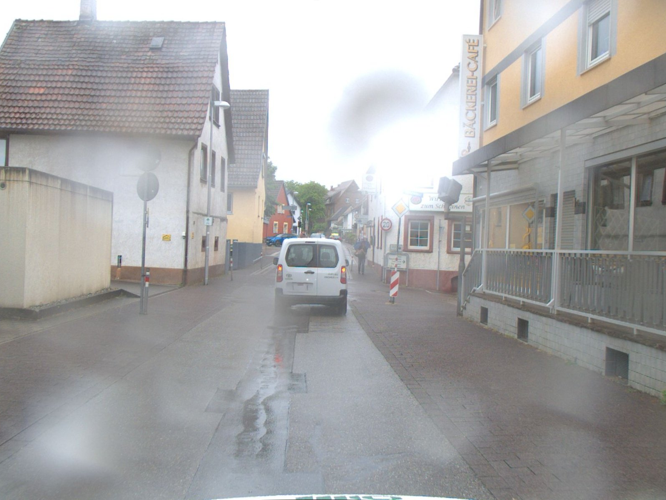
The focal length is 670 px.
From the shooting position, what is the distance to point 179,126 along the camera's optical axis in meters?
23.6

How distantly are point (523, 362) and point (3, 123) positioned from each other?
21.1 metres

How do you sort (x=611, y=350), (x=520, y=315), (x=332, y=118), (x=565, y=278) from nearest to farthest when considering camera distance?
(x=611, y=350), (x=565, y=278), (x=520, y=315), (x=332, y=118)

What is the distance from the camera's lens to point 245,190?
1557 inches

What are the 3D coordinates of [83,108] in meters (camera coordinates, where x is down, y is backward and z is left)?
(-4.96, -24.44, 9.16)

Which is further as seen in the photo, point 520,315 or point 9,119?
point 9,119

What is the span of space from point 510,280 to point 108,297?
962 centimetres

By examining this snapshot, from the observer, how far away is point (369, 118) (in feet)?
68.2

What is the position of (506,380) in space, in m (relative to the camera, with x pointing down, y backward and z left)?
(1.46, -8.02, -2.05)

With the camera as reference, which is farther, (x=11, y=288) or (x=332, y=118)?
(x=332, y=118)

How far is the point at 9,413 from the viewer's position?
5802 mm

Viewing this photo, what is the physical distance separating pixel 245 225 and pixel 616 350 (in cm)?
3253

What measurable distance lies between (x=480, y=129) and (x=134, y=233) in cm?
1238

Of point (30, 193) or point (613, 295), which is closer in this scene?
point (613, 295)

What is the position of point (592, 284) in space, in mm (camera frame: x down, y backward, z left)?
(446, -9181, -3500)

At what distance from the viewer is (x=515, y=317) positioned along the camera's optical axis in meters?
11.9

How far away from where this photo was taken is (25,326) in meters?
11.3

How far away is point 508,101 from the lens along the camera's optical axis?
17460mm

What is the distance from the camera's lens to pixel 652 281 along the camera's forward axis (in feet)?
25.1

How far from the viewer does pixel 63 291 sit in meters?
14.0

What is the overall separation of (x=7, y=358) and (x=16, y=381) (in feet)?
4.63

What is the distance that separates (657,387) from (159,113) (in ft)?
67.4

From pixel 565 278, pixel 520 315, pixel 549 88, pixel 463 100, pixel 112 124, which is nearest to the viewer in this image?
pixel 565 278
